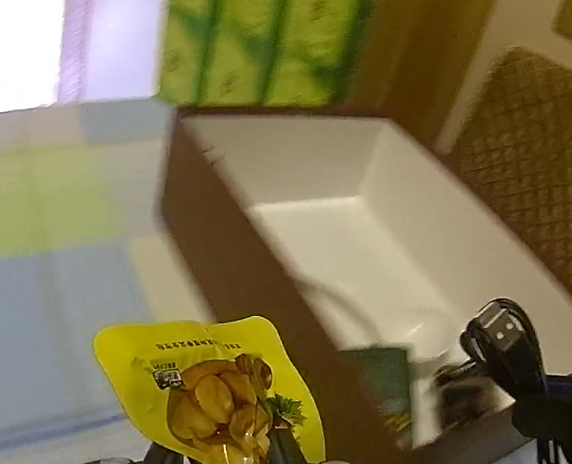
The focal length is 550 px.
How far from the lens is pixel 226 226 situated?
382 mm

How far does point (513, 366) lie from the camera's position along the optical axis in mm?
229

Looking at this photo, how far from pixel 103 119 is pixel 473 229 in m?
0.442

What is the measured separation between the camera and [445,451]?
264 mm

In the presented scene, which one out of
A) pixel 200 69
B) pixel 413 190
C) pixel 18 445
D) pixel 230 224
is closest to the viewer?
pixel 18 445

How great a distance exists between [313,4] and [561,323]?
405mm

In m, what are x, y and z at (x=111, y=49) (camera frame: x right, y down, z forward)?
(-0.440, -0.488, 1.334)

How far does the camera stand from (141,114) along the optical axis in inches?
26.66

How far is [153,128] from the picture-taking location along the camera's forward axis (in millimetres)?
655

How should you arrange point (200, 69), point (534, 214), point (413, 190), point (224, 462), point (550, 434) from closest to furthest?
point (224, 462), point (550, 434), point (413, 190), point (200, 69), point (534, 214)

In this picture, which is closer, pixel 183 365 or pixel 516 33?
pixel 183 365

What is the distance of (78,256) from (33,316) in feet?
0.255

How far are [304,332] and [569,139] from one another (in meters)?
0.714

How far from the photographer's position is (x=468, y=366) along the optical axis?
391 mm

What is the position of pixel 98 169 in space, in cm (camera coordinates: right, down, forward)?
(-19.4, -6.9, 55.2)

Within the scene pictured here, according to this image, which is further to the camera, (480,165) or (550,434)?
(480,165)

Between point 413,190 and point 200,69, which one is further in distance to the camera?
point 200,69

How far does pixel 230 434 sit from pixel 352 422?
0.152 metres

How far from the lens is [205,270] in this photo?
1.393 feet

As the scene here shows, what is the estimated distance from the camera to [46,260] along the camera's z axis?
16.85 inches

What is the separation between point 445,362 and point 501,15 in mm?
773

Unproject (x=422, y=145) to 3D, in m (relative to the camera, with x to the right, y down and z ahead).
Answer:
(0.138, -0.089, 0.542)

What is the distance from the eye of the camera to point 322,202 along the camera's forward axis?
0.606 metres
